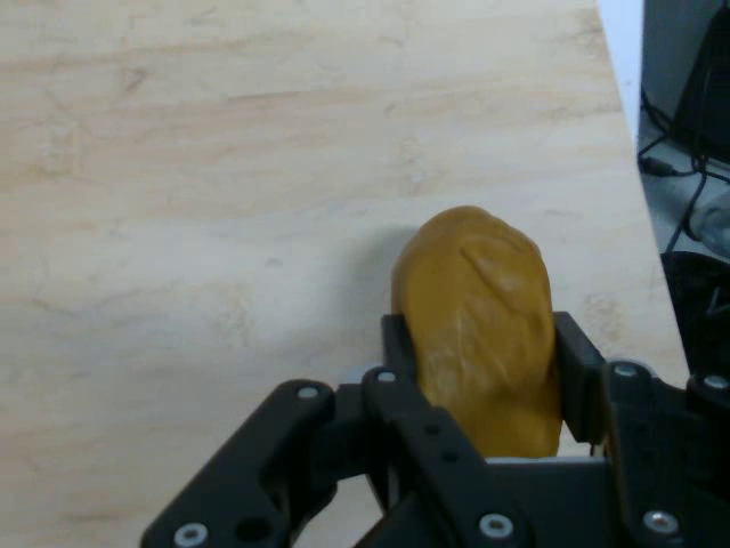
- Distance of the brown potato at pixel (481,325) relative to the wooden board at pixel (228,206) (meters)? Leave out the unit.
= 0.120
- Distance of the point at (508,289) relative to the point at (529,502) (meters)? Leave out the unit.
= 0.084
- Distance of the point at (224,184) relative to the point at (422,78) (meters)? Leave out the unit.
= 0.091
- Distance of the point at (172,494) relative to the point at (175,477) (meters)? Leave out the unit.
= 0.006
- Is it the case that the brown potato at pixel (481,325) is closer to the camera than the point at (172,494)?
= Yes
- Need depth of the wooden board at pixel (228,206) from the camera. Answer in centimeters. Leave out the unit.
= 26.0
